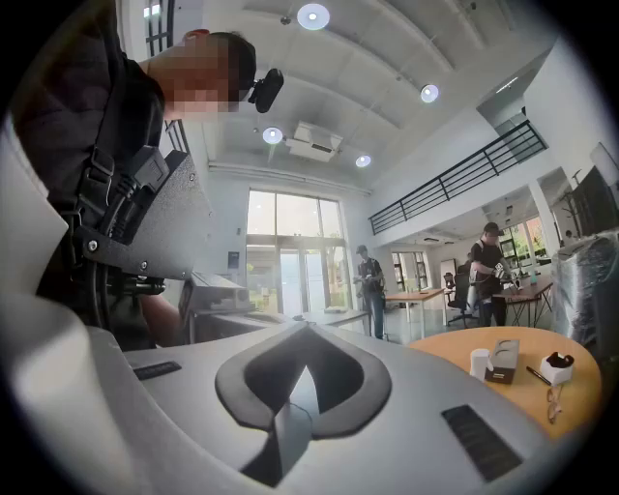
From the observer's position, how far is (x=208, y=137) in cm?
331.6

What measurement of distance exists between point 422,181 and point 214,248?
7405 mm

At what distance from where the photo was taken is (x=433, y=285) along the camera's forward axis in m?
7.007

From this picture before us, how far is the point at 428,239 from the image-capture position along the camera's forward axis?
213.14 inches

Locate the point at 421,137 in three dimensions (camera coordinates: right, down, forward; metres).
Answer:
(4.174, -4.052, 3.841)

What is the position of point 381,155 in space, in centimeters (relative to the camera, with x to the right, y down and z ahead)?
(330.0, -415.5, 556.4)

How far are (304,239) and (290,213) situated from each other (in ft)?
3.879

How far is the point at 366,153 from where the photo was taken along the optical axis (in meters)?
5.478

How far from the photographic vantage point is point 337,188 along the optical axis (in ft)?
20.310

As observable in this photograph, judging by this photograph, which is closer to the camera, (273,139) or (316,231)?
(273,139)

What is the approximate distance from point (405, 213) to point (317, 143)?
13.474 feet

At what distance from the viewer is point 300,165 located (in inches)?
218.36

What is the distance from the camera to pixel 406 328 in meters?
2.926

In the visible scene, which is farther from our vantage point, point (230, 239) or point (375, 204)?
point (375, 204)

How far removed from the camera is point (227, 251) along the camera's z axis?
4.200 meters

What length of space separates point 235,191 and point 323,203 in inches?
146.45

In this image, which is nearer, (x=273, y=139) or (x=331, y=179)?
(x=273, y=139)

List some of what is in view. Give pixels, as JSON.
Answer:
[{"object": "counter", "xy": [502, 398]}, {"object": "spray bottle", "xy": [479, 362]}, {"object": "grey box", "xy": [502, 362]}]
